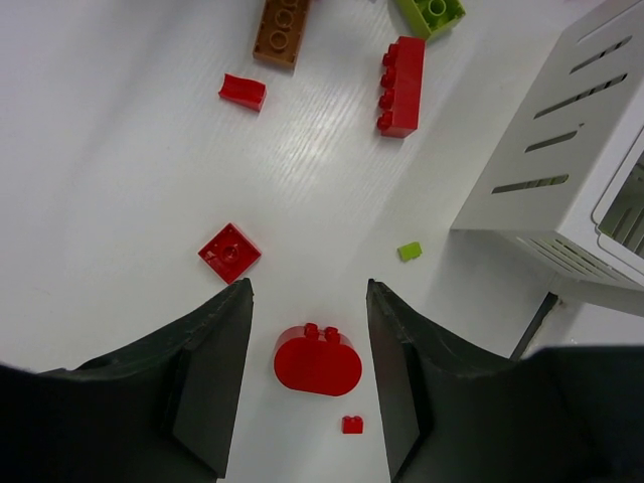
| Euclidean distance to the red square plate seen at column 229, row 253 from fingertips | 146 mm |
